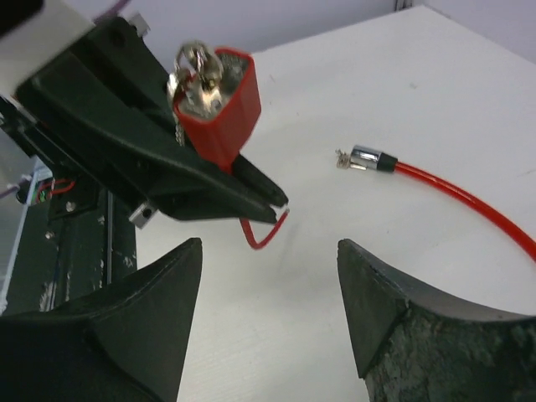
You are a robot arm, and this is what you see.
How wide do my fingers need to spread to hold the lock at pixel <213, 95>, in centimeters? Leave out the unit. 3.5
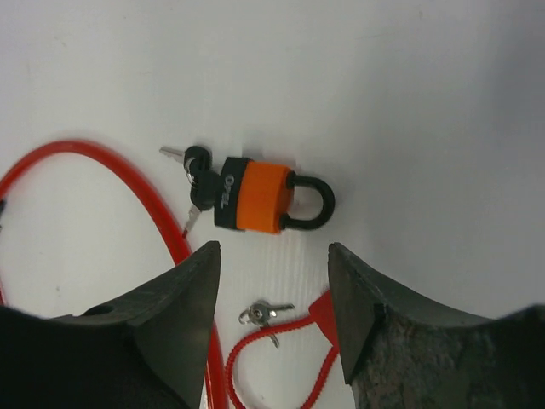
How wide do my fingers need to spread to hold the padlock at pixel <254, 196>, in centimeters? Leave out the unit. 4.0
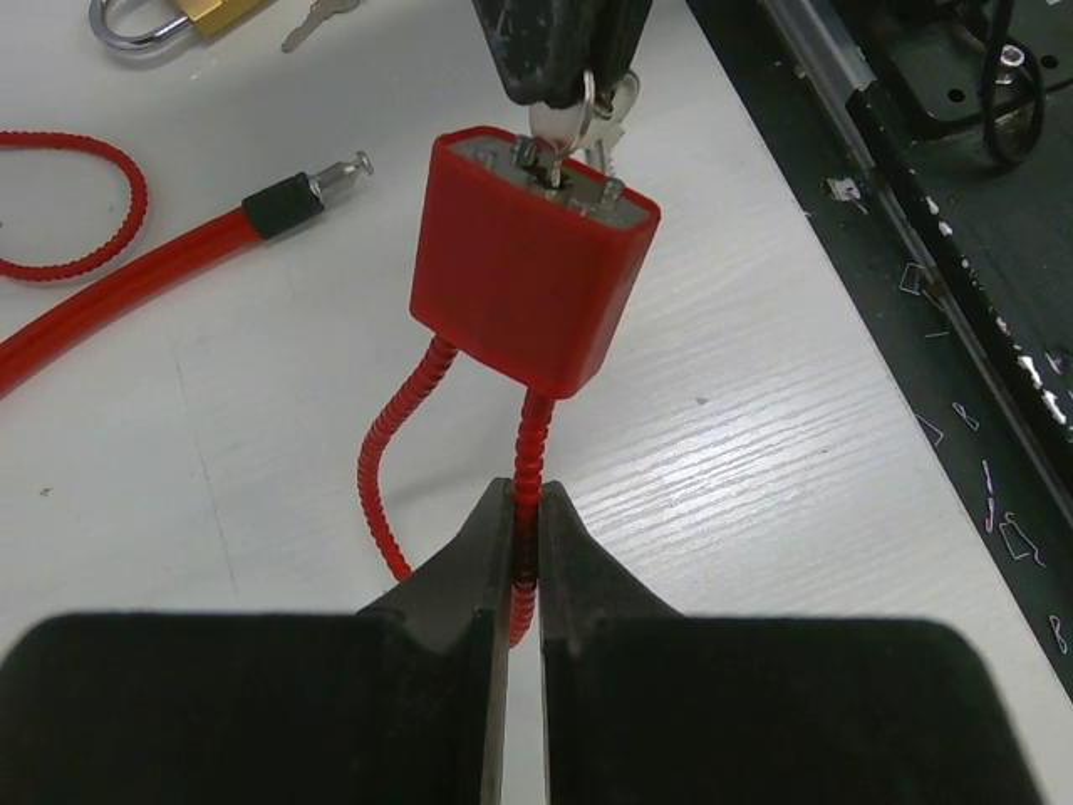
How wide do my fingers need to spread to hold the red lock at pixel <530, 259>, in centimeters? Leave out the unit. 3.3
